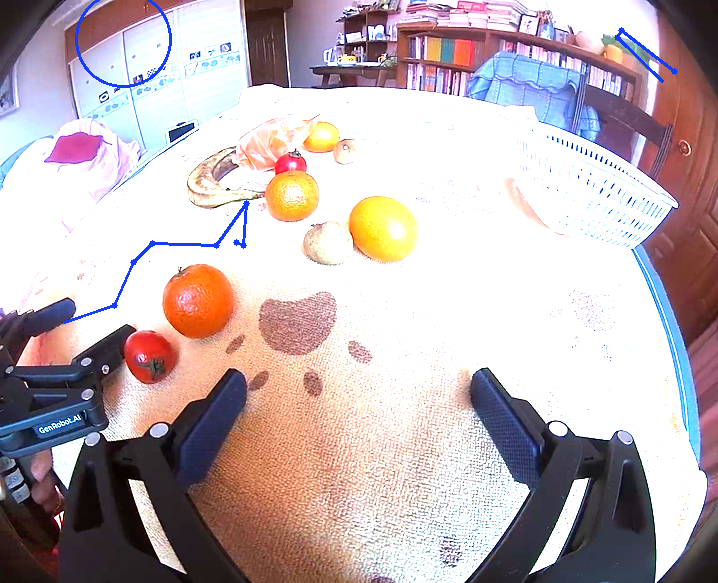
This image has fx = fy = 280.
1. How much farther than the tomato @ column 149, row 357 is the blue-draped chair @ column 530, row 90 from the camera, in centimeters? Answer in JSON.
{"value_cm": 61.9}
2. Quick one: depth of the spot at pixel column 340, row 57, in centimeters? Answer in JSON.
{"value_cm": 169.5}
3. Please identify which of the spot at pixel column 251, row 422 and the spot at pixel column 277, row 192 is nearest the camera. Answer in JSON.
{"value": "spot at pixel column 251, row 422"}
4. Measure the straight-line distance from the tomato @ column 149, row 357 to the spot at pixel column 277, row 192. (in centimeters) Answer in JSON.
{"value_cm": 13.5}
